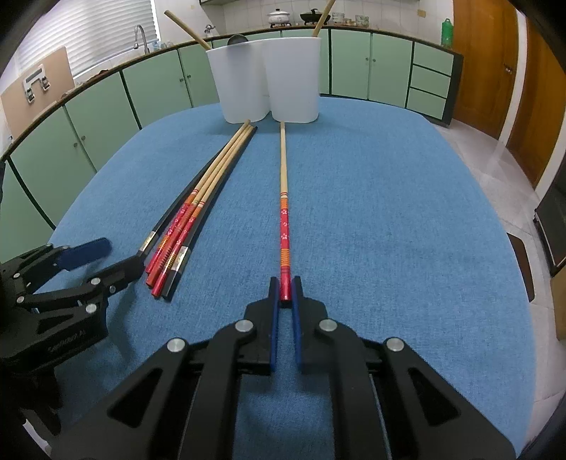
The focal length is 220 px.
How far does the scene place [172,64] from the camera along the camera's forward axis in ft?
3.46

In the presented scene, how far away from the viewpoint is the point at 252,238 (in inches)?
5.96

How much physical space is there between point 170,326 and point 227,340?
0.226ft

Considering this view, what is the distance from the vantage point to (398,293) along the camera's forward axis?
0.12m

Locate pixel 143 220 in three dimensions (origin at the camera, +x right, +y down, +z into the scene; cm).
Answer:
(-13.4, -1.1, 17.5)

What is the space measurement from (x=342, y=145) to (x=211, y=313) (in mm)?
209

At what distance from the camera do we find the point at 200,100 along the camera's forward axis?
1464 mm

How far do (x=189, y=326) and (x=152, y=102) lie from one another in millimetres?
1603

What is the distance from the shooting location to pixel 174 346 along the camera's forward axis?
0.06 m

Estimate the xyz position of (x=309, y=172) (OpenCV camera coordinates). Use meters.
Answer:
(0.023, -0.054, 0.194)

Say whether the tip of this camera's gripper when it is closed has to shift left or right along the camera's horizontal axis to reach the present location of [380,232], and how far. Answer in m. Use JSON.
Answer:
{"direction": "right", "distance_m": 0.068}

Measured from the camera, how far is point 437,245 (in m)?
0.13

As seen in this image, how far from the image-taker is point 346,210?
0.16m

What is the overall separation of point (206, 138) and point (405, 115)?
1.082ft

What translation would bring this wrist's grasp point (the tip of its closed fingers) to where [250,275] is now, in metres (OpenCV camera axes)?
(-0.022, -0.009, 0.004)

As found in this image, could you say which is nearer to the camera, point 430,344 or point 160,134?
point 430,344

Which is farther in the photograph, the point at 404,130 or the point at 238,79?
the point at 404,130

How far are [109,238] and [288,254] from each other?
0.18 meters

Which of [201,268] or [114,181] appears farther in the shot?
[114,181]

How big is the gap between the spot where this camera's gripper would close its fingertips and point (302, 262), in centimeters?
2.1

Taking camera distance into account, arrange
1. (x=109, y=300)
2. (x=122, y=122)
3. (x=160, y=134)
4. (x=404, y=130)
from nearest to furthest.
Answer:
(x=109, y=300)
(x=404, y=130)
(x=160, y=134)
(x=122, y=122)

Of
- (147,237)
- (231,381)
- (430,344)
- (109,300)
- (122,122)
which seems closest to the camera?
(231,381)

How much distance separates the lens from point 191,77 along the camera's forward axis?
1.26 metres

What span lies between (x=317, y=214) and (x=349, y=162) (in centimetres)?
8.0

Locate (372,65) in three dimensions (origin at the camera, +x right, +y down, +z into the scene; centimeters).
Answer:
(76.3, -142.7, 134.2)

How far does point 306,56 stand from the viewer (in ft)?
0.62

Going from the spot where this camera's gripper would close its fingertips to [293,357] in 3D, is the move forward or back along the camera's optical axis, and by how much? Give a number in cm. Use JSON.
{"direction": "back", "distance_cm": 2.9}
